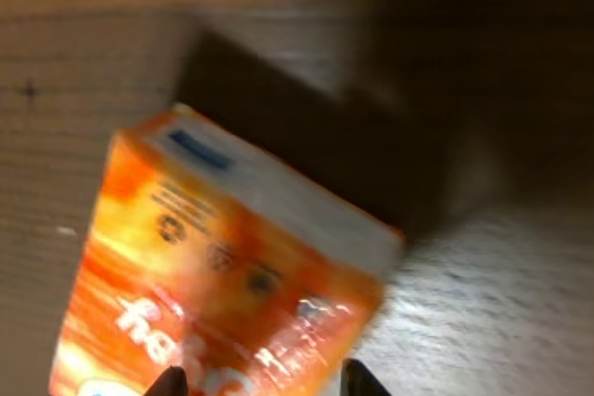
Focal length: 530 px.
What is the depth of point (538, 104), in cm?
8.3
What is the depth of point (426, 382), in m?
0.115
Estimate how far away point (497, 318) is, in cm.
10.3
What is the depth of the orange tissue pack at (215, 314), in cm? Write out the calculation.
True span: about 4.9 cm
Opposite edges: (88, 237), (325, 382)
Span in the image = sqrt((325 - 88)^2 + (382 - 237)^2) = 278 px
Depth = focal length * true span / span in the image = 530 * 4.9 / 278 = 9.3 cm
